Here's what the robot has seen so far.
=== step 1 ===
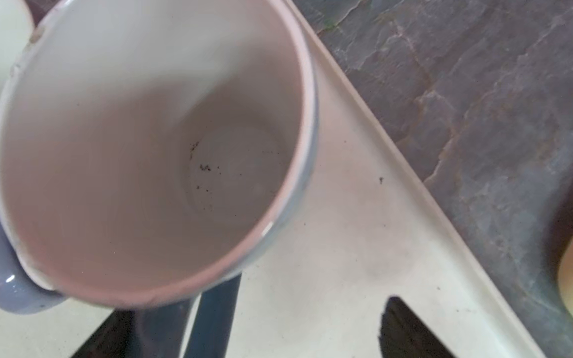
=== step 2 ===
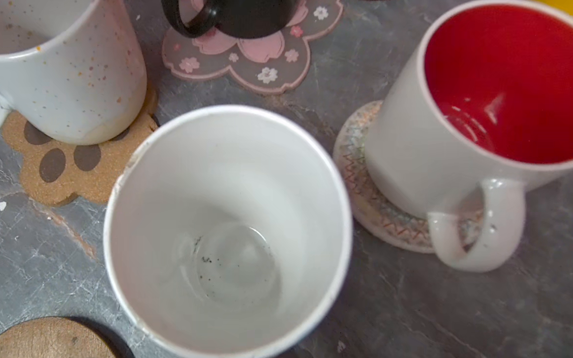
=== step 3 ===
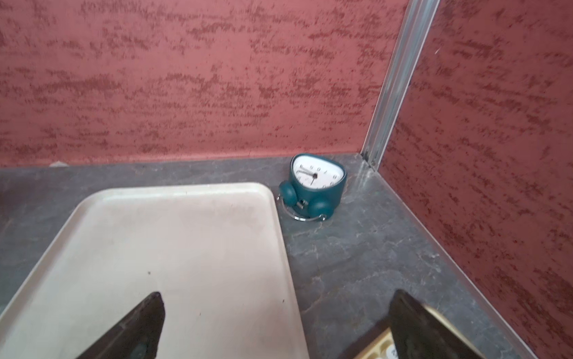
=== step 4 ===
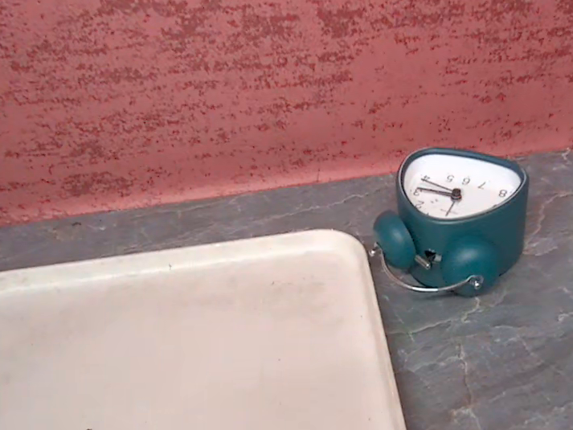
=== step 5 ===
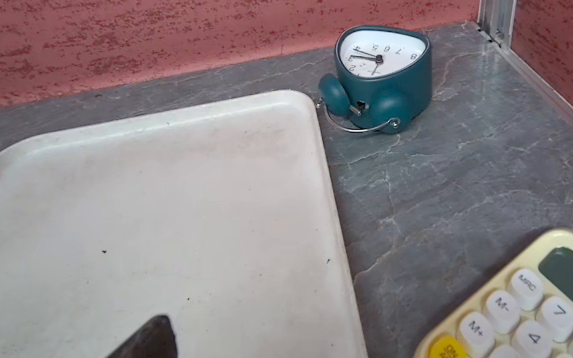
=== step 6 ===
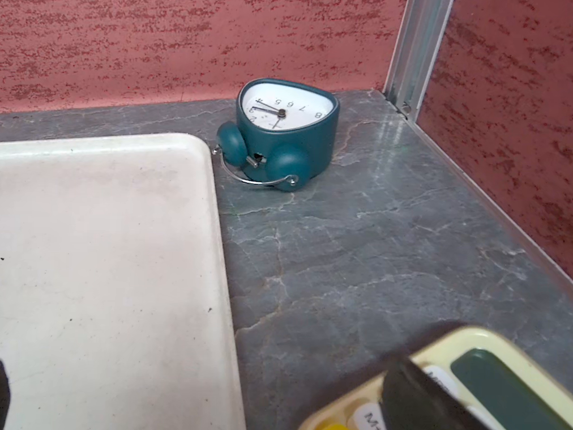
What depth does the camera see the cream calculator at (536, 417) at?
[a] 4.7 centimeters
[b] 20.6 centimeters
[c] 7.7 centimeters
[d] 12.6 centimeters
[b]
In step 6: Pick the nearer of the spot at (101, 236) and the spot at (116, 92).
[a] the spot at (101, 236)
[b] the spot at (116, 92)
[a]
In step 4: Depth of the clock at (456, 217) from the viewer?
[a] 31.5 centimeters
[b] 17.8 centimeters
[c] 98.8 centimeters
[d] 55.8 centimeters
[a]
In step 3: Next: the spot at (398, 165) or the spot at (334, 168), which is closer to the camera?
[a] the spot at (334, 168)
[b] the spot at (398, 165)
[a]
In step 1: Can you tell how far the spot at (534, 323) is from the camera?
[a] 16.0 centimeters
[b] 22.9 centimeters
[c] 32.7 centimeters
[a]
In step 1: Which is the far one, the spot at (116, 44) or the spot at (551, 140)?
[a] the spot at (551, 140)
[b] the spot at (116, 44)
[a]
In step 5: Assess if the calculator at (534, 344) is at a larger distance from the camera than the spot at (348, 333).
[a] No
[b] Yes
[a]
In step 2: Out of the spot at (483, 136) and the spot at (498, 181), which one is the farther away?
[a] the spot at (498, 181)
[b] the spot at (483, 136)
[b]
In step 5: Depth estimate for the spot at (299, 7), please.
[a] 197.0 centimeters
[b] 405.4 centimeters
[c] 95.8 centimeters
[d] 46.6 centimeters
[d]
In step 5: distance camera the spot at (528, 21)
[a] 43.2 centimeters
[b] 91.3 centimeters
[a]
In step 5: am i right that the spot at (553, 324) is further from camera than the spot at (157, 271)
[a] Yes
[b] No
[b]
